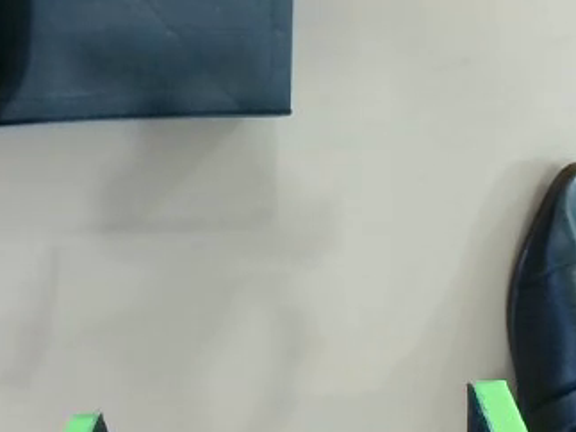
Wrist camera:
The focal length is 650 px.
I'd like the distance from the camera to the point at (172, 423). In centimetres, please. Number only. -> 38.7
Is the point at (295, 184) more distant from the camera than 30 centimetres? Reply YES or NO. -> YES
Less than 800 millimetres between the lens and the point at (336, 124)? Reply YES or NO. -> YES
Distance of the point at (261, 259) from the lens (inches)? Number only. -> 15.3
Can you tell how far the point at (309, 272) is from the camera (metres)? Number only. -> 0.395
